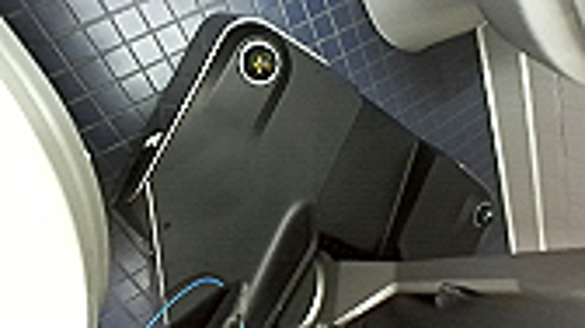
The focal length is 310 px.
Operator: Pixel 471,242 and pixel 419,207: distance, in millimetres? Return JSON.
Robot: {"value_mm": 183}
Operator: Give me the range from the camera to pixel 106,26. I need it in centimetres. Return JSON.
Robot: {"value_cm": 56.8}
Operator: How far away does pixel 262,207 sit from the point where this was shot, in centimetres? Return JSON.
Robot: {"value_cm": 43.3}
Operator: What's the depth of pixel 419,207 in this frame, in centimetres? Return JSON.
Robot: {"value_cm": 56.6}
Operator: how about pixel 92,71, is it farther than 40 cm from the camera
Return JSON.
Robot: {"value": true}
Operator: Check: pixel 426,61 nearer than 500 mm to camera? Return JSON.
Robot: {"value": false}
